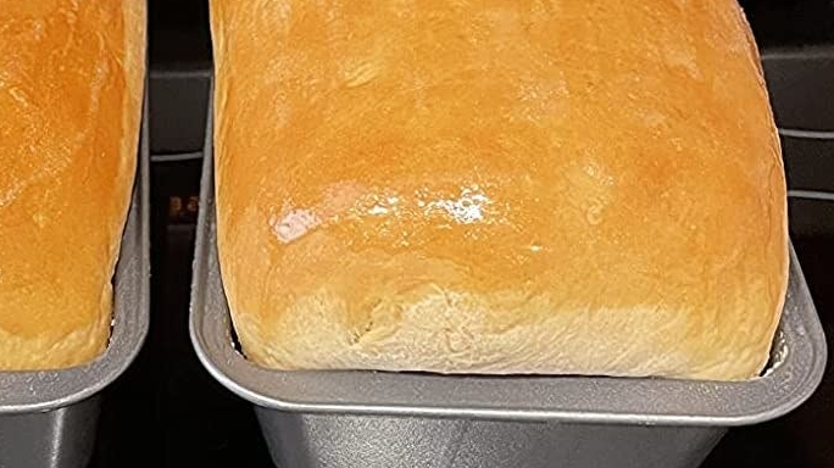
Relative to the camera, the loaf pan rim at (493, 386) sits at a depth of 47.4 cm.
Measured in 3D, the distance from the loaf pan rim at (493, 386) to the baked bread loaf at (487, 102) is 6.3 cm.
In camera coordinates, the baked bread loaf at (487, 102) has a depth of 48.0 cm.
